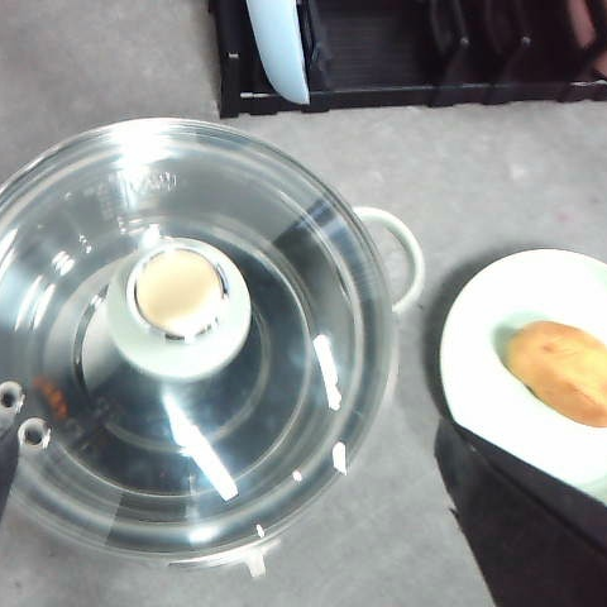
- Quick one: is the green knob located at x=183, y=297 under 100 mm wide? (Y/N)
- Y.
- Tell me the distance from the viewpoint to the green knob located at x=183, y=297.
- 25.7 cm.
